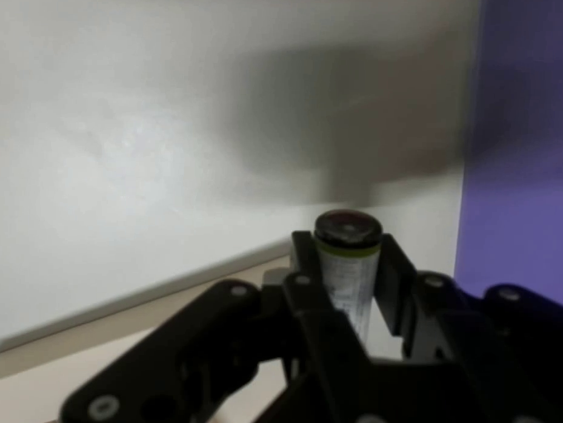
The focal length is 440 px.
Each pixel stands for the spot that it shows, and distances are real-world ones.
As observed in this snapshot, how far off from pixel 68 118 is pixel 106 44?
0.119 ft

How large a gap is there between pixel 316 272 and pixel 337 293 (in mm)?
24

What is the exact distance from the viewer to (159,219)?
210 millimetres

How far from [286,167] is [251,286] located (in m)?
0.087

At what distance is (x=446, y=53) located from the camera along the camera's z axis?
0.182m

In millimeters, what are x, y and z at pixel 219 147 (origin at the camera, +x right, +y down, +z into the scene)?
(-28, -28, 195)

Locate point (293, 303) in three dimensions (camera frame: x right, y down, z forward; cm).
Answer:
(0.3, 2.4, 11.5)

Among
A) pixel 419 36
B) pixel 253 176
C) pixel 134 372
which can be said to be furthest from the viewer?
pixel 253 176

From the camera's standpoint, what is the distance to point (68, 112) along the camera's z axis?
0.185 m

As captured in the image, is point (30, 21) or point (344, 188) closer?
point (30, 21)

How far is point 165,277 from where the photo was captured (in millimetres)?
225

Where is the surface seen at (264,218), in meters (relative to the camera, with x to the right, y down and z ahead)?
(-0.008, 0.004, 0.212)

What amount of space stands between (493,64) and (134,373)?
0.580 ft

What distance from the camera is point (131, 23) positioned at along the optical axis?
171 mm

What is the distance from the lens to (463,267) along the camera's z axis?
22.8 centimetres

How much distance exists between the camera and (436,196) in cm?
21.1

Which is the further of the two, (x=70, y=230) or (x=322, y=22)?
(x=70, y=230)

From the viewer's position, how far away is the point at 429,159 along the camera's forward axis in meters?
0.203

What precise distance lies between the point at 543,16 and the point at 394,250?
0.366 ft

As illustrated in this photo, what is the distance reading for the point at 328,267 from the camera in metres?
0.155

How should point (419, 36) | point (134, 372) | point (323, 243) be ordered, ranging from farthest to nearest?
point (419, 36) → point (323, 243) → point (134, 372)

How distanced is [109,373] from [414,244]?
6.61 inches
